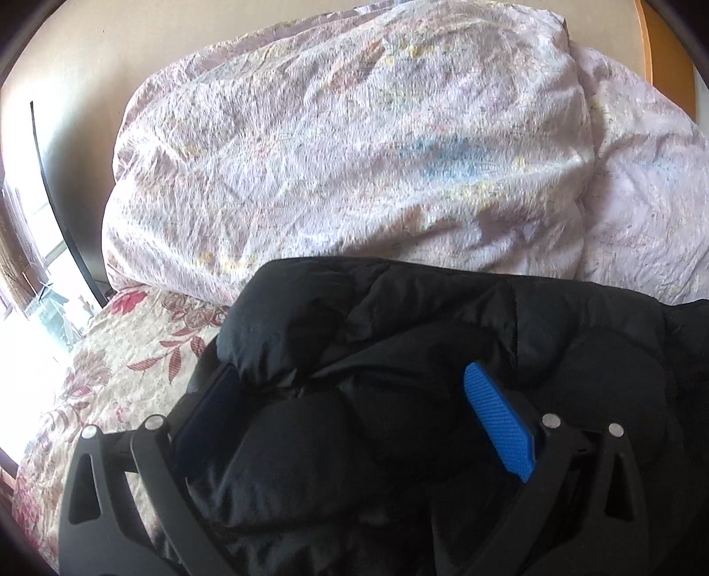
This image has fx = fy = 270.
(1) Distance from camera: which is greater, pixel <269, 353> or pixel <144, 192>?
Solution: My answer is pixel <144, 192>.
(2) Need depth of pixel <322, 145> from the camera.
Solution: 0.196 metres.
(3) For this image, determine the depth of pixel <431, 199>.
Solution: About 0.169 metres from the camera.
